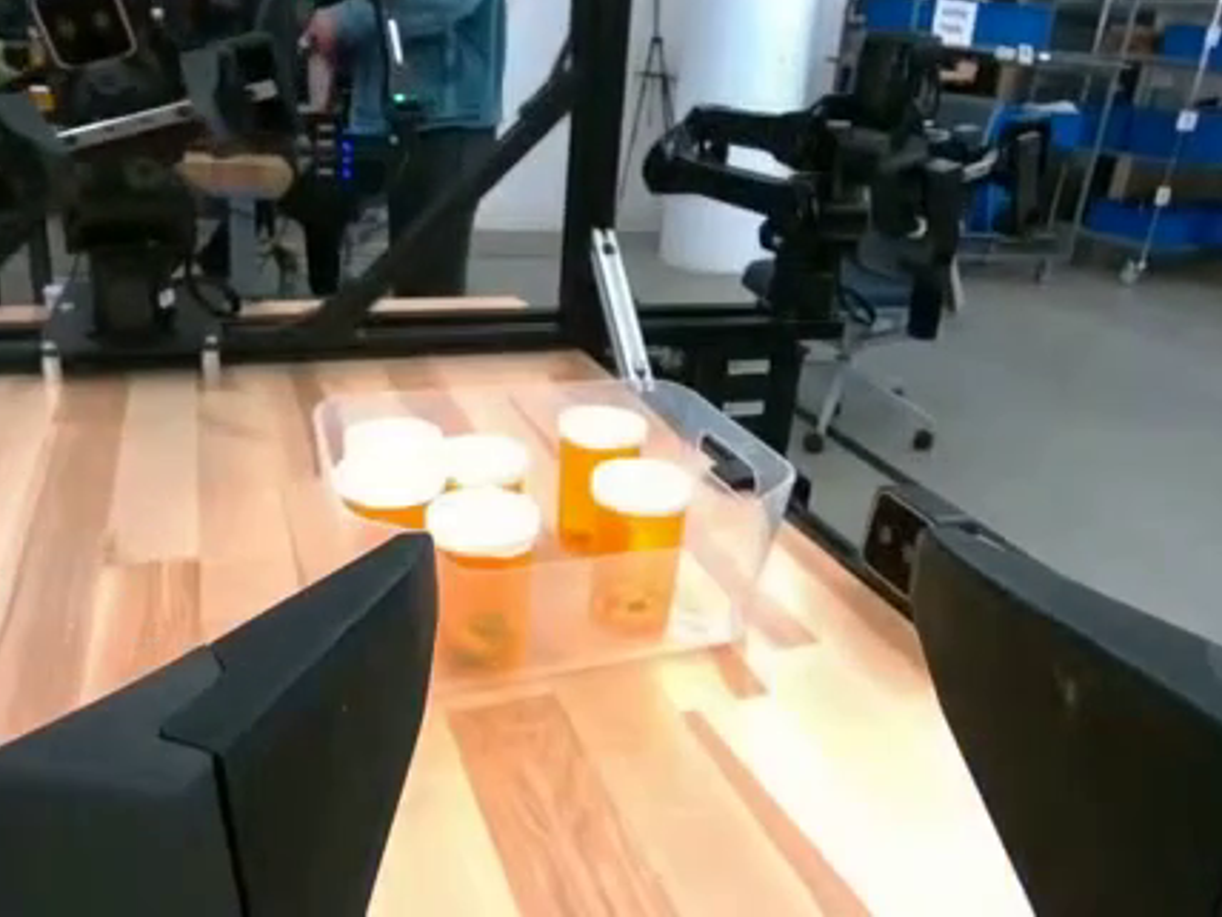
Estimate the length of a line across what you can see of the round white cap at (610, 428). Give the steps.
True span ≈ 4.5 cm
Edges: (558, 428), (646, 428)
Apparent span = 646 - 558 = 88 px
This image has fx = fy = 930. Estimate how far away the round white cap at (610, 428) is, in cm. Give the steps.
Distance from the camera = focal length * true span / apparent span = 930 * 4.5 / 88 = 47.6 cm
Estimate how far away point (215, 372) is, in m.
0.698
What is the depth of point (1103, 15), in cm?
482.9
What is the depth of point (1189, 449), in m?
3.092
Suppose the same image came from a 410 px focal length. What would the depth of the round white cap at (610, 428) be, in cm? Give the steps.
Distance from the camera = focal length * true span / apparent span = 410 * 4.5 / 88 = 21.0 cm
